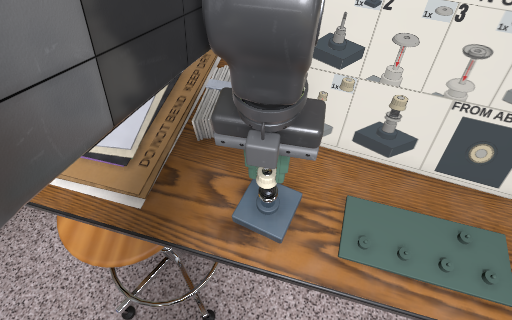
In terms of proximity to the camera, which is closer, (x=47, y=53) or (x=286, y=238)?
(x=47, y=53)

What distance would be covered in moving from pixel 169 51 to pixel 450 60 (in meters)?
0.464

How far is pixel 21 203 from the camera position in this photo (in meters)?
0.083

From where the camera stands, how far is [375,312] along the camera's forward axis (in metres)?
1.107

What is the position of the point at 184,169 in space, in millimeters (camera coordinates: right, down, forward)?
(-135, 18, 554)

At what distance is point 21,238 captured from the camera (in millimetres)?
1291

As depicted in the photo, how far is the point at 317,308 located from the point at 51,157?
3.975 feet

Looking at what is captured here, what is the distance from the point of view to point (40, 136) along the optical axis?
8.5cm

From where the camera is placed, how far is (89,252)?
66.9cm

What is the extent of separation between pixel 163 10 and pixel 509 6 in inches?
19.42

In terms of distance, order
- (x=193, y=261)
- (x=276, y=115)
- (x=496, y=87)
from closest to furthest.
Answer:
(x=276, y=115)
(x=496, y=87)
(x=193, y=261)

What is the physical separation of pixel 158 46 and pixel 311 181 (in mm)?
430

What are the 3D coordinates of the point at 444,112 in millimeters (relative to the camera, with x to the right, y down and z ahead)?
(310, -78, 481)

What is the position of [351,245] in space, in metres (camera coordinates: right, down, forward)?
(0.151, 0.135, 0.461)

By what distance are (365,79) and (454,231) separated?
28.6cm

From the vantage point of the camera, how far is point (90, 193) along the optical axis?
52.7 cm

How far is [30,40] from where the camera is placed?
78 millimetres

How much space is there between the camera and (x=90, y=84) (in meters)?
0.102

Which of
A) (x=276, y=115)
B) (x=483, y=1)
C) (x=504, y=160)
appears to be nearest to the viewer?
(x=276, y=115)

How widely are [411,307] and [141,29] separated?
1.578 ft

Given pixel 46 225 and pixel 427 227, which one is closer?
pixel 427 227

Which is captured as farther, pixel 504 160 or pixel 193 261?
pixel 193 261

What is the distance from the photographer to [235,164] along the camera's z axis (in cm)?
55.8
